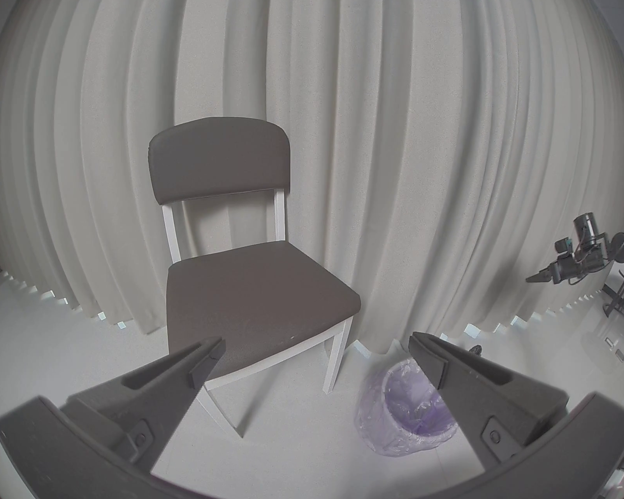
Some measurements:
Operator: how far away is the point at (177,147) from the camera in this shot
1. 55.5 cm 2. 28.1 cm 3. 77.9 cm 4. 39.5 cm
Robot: 4
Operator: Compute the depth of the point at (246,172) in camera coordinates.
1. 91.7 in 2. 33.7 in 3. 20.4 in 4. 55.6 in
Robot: 3
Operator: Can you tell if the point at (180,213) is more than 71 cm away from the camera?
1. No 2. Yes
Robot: 1
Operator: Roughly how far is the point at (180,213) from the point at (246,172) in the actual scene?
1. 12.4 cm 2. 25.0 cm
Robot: 2
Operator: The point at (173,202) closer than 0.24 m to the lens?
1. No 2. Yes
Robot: 1
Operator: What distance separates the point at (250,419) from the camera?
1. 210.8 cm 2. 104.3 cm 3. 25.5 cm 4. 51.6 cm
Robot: 4
